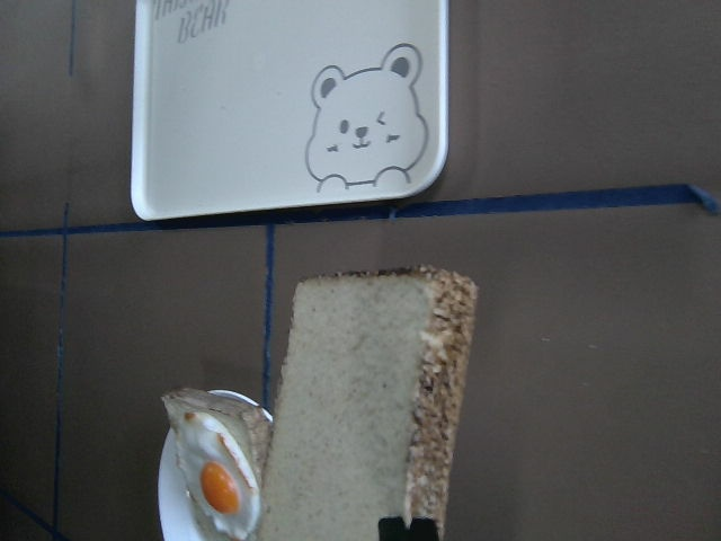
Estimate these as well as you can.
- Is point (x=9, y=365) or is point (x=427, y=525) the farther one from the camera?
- In this photo, of point (x=9, y=365) and point (x=427, y=525), the more distant one is point (x=9, y=365).
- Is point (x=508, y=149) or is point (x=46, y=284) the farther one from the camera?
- In this photo, of point (x=508, y=149) and point (x=46, y=284), the more distant one is point (x=46, y=284).
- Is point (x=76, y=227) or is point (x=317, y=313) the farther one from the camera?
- In this photo, of point (x=76, y=227) and point (x=317, y=313), the more distant one is point (x=76, y=227).
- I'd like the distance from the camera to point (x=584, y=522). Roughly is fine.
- The camera sees point (x=584, y=522) at a depth of 28 centimetres.
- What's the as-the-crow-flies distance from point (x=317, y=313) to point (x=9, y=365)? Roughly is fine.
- As the crow flies, point (x=317, y=313) to point (x=9, y=365) is 83 centimetres.
